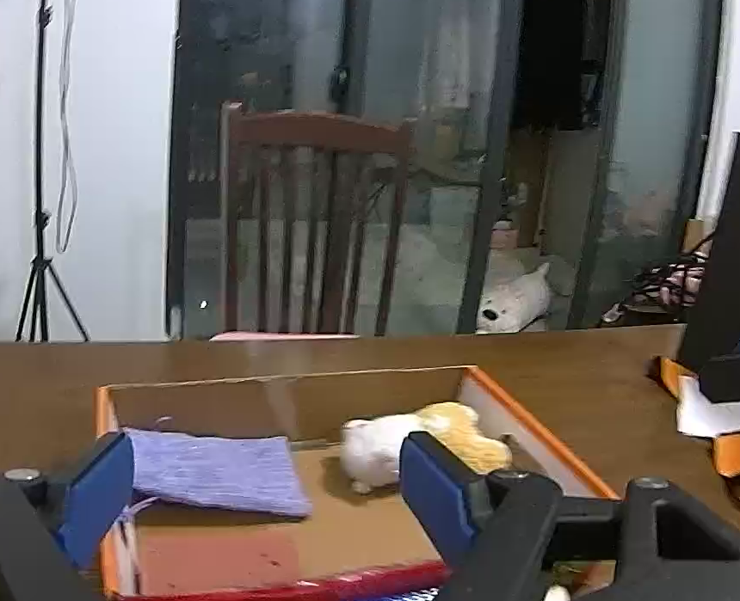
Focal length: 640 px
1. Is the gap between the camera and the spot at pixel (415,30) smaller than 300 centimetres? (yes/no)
Yes.
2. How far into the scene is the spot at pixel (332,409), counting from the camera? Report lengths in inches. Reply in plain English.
Relative to the camera, the spot at pixel (332,409) sits at a depth of 21.5 inches.
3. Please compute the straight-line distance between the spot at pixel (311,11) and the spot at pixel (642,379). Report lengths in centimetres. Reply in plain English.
The distance from the spot at pixel (311,11) to the spot at pixel (642,379) is 167.2 centimetres.
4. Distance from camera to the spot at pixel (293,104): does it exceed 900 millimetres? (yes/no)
Yes.
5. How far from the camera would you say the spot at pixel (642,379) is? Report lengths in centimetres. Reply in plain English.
The distance between the lens and the spot at pixel (642,379) is 76.9 centimetres.
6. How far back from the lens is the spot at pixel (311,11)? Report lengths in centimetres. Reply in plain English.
Measured from the camera, the spot at pixel (311,11) is 196.3 centimetres away.
